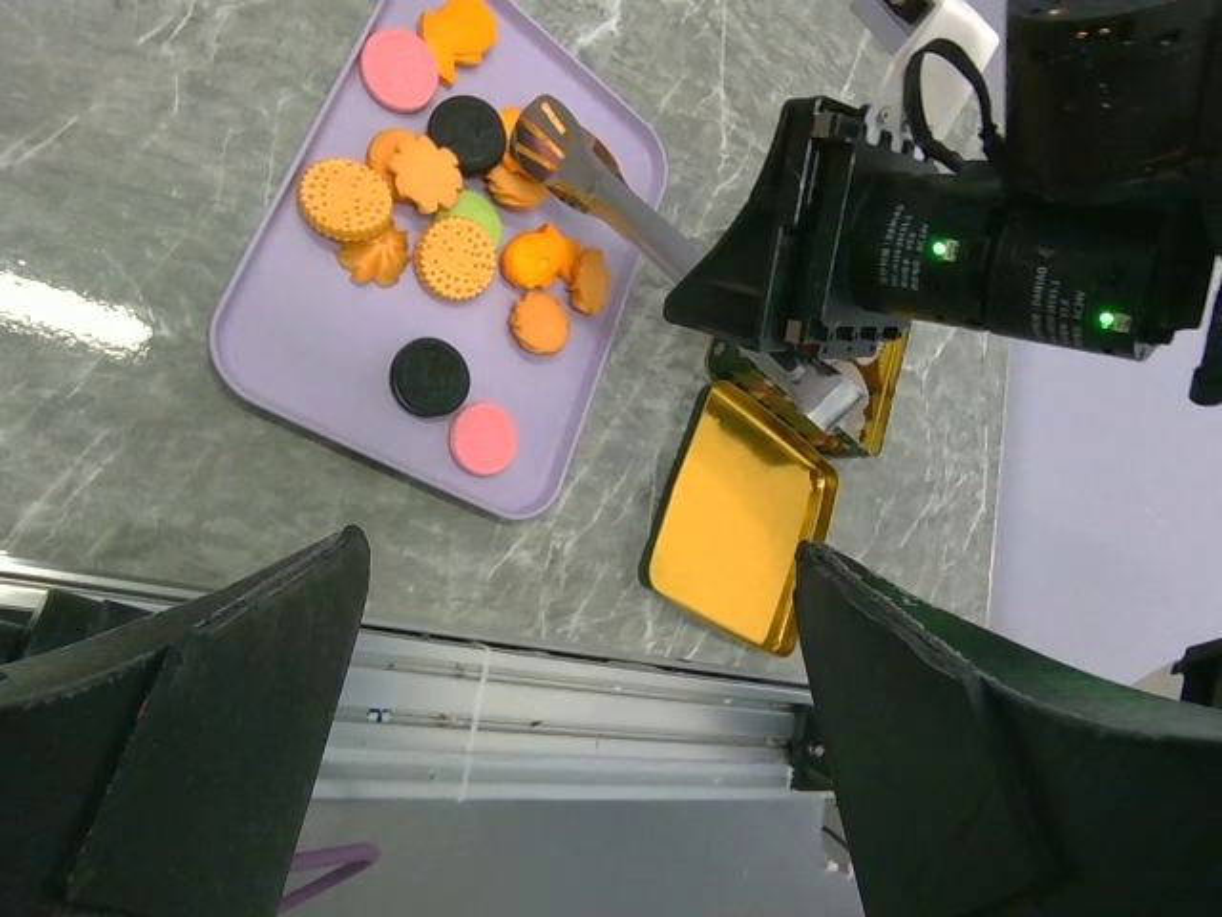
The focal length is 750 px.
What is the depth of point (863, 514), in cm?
70.6
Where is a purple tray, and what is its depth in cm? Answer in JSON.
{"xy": [308, 342], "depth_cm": 40.2}
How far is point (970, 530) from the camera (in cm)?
82.9
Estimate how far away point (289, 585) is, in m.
0.11
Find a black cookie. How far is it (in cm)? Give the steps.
Position in the image: (464, 125)
Edges: (443, 103), (498, 161)
Apparent size = √((498 - 443)² + (161 - 103)²) = 80 px
Physical size ≈ 4.6 cm
Depth = focal length × physical size / apparent size = 750 × 4.6 / 80 = 43.1 cm
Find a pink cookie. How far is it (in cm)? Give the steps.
Position in the image: (401, 77)
Edges: (361, 70), (438, 70)
Apparent size = 438 - 361 = 77 px
Physical size ≈ 4.4 cm
Depth = focal length × physical size / apparent size = 750 × 4.4 / 77 = 42.9 cm
